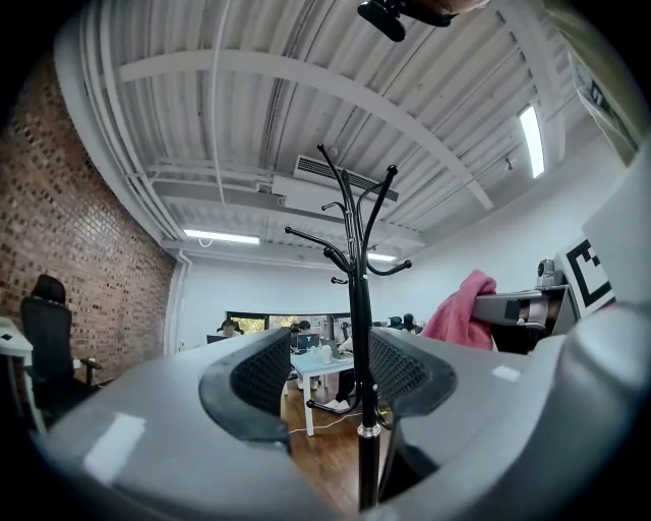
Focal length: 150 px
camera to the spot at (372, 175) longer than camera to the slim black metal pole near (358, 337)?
Yes
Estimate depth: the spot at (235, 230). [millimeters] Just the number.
2946
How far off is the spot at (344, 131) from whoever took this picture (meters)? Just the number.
1.355
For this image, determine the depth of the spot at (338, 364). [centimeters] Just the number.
140.7
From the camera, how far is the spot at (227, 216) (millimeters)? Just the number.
2484
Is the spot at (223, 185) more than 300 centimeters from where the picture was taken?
No
